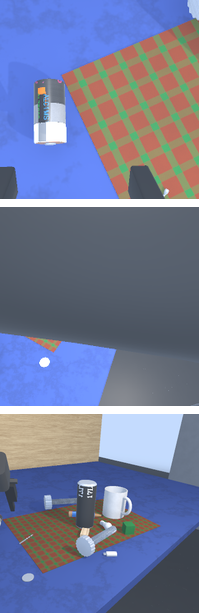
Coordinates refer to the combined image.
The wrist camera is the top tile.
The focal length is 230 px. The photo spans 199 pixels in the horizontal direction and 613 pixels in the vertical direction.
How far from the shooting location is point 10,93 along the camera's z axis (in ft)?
0.658

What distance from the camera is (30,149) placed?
7.48 inches

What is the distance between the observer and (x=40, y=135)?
0.171 meters

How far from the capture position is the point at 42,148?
192mm

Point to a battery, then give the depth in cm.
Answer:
(49,112), 17.5 cm

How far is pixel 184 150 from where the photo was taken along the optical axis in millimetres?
206
